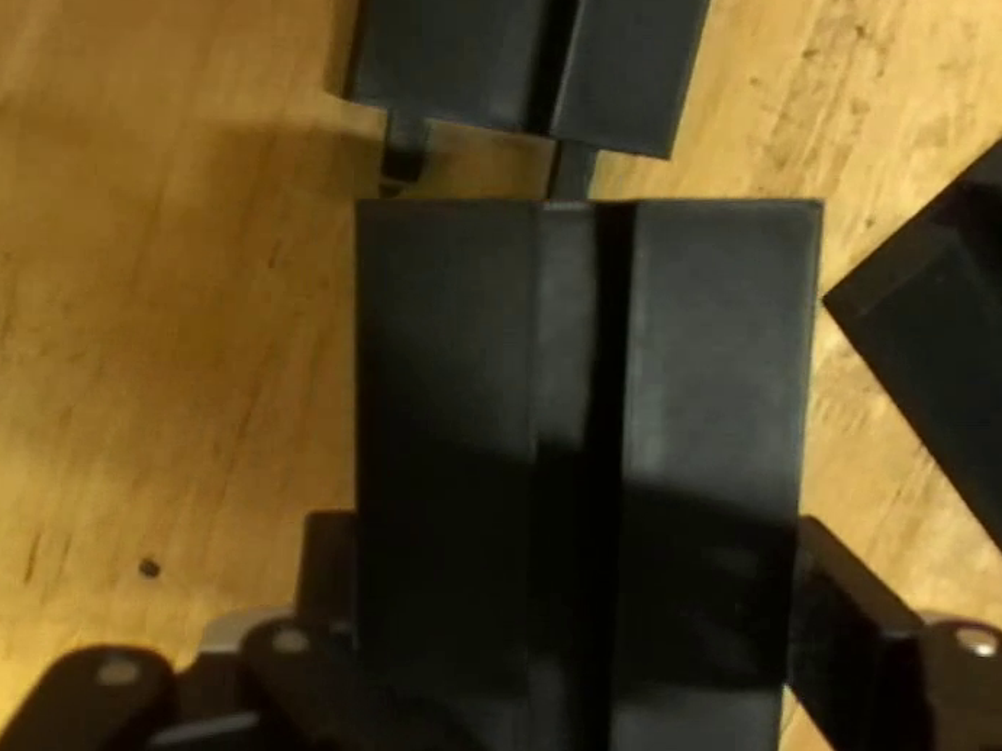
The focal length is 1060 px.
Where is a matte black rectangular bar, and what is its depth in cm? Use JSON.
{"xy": [728, 254], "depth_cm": 13.9}
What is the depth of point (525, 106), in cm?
20.0
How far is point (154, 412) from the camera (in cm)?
21.7
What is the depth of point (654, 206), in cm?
13.8
